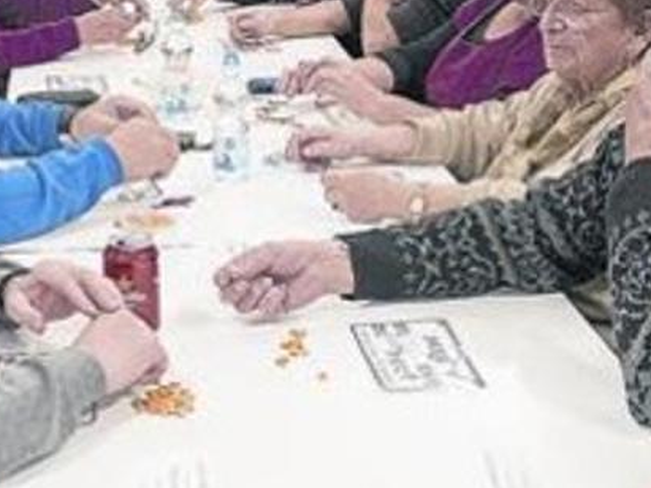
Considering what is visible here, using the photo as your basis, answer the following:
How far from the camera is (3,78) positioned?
426 centimetres

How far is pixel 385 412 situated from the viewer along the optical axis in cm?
204

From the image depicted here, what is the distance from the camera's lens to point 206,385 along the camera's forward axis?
2.13 metres

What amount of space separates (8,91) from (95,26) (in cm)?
41

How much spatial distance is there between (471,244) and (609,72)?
47 cm

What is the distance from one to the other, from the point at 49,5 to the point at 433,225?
7.96 feet

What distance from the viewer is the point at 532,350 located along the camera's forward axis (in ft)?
7.42

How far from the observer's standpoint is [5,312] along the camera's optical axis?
226 centimetres

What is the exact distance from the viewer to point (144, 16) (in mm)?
4613

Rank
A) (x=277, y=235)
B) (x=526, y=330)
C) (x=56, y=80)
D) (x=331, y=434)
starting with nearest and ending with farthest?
1. (x=331, y=434)
2. (x=526, y=330)
3. (x=277, y=235)
4. (x=56, y=80)

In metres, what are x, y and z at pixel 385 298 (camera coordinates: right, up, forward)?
(0.08, -0.07, 2.46)

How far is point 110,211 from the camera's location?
2.91m

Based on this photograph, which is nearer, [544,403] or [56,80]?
[544,403]

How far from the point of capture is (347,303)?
8.05 feet

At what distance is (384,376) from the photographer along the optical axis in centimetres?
217

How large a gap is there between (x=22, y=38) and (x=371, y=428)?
2491 mm

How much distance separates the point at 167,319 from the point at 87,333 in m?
0.30

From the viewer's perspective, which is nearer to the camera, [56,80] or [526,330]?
[526,330]

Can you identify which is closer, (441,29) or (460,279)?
(460,279)

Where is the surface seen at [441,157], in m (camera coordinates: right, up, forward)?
(0.21, 0.16, 3.27)

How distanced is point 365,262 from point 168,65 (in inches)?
64.4

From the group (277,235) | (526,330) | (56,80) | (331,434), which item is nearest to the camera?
(331,434)

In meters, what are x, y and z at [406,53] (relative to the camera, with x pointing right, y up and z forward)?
(0.18, 0.43, 4.07)
